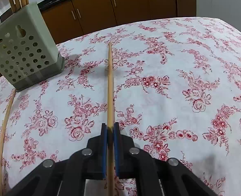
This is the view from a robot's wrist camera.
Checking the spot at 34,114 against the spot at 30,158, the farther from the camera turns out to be the spot at 34,114.
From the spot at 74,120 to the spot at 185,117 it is 129 millimeters.
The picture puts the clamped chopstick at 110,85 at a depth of 165 millimeters.
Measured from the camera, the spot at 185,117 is 125 millimeters away.
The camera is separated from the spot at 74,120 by 146 millimeters.
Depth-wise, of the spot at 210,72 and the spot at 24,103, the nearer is the spot at 210,72.
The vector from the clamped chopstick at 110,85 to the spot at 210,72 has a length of 157 millimeters.
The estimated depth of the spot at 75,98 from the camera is 169 millimeters.
